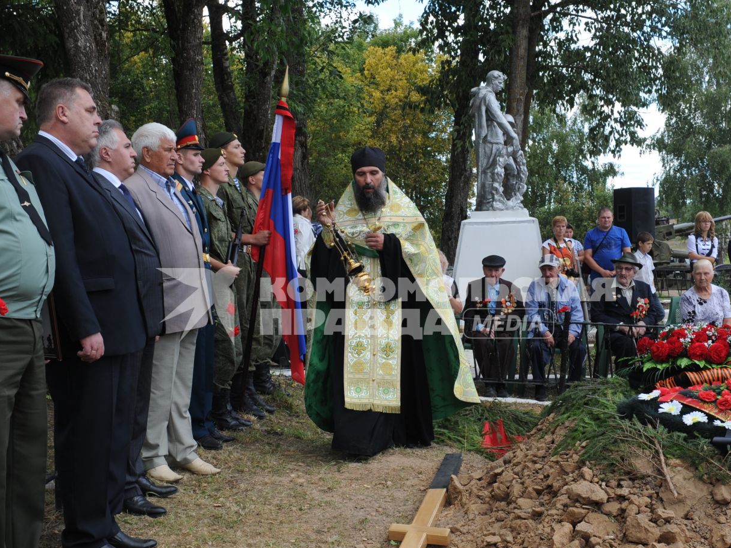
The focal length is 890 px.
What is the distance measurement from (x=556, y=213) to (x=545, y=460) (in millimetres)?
38470

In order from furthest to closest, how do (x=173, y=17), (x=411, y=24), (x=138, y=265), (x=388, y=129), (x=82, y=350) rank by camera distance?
(x=411, y=24)
(x=388, y=129)
(x=173, y=17)
(x=138, y=265)
(x=82, y=350)

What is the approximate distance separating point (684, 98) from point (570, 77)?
4.02 m

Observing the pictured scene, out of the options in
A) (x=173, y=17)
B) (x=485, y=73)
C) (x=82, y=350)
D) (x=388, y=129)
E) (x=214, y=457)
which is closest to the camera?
(x=82, y=350)

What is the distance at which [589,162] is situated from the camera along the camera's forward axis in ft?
130

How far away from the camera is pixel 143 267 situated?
4.80 m

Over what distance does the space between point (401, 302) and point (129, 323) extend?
2.89m

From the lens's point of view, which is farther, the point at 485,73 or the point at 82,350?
the point at 485,73

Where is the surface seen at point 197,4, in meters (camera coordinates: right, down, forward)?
(-2.10, -3.37, 11.29)

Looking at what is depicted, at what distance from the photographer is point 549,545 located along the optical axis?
429cm

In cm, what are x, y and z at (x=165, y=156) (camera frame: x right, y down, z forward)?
(-124, -73, 558)

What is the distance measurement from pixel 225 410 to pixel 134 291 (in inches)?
120

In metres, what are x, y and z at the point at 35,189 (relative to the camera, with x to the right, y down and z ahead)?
(-1.47, -0.38, 4.02)

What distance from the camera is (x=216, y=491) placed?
566cm

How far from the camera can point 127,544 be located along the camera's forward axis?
445 centimetres

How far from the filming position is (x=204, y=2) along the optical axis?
12.2m

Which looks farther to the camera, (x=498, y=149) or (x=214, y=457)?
(x=498, y=149)

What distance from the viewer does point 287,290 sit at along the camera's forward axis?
6.98 m

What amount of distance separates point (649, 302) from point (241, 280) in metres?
4.21

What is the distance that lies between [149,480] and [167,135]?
217 cm

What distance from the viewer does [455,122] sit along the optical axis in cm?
2039

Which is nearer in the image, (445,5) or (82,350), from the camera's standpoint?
(82,350)

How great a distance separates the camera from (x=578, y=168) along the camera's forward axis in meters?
39.9
